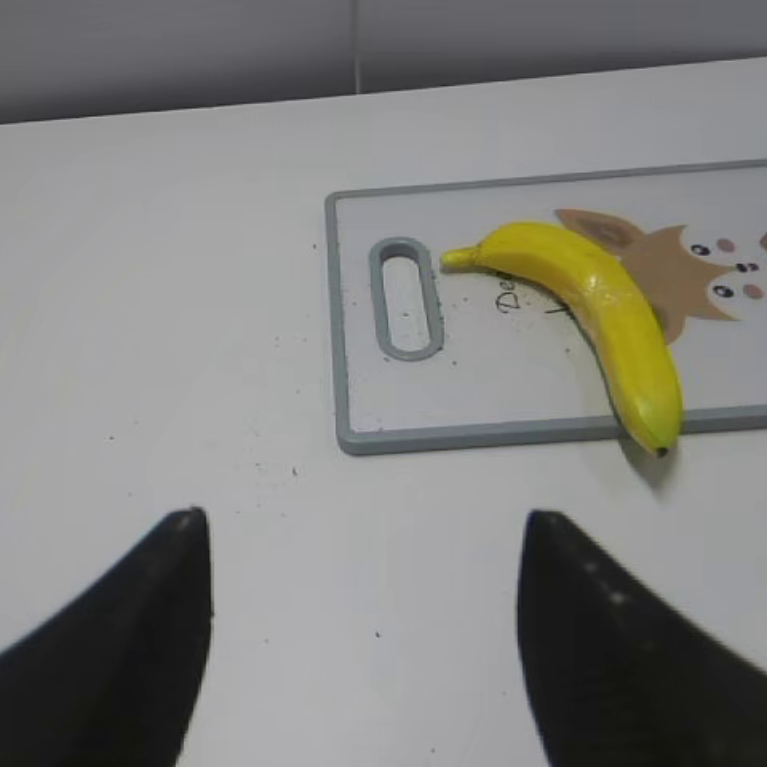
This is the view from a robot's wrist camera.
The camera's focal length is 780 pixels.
Compared with the jaws, is the cutting board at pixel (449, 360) on the left or the right? right
Check whether the banana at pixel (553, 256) sits less than 30 cm away from the jaw tips. (Y/N) N.
How far in front of the end effector tip, along its axis, is the cutting board in cm? Roughly is fine. Leave out the unit. 33
